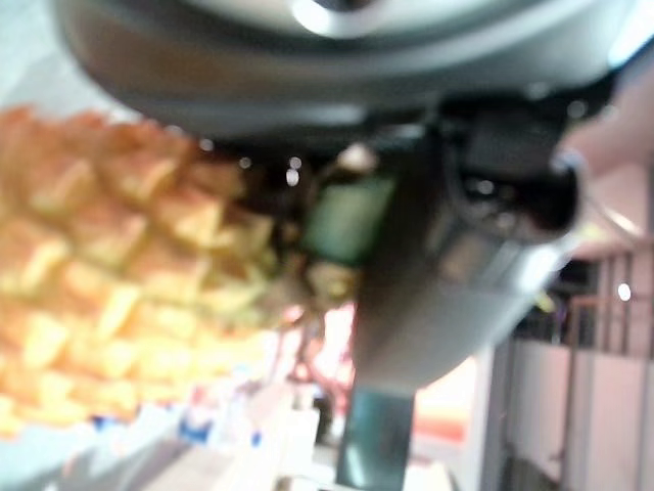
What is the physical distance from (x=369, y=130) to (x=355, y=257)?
0.04m

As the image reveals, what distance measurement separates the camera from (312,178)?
95mm

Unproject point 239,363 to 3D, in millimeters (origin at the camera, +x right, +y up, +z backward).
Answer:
(-36, -37, -108)

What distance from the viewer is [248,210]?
0.10m

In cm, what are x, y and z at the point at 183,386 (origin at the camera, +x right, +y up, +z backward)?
(-5.6, -4.5, -10.9)

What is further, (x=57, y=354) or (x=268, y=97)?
(x=57, y=354)

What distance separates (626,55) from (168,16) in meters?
0.07

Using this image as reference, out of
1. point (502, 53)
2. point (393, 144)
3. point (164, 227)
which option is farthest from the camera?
point (164, 227)

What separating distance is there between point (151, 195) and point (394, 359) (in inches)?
3.45

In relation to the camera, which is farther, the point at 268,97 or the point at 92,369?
the point at 92,369

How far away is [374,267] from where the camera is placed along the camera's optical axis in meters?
0.09

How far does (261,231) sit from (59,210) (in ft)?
0.18

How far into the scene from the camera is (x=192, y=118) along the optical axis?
6.7 centimetres

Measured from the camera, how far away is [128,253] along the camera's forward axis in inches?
3.58

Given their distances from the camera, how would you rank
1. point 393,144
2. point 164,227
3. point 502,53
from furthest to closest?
point 164,227
point 393,144
point 502,53

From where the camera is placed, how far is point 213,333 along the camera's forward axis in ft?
0.34

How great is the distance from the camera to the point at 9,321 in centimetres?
8.9

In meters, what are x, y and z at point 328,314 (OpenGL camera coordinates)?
(-0.005, -0.020, -0.110)

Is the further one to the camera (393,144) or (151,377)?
(151,377)

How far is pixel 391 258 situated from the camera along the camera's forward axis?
8.0 centimetres

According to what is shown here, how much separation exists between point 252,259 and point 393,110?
0.213ft

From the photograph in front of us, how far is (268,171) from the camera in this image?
99 mm

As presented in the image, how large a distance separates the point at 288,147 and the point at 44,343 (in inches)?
3.81
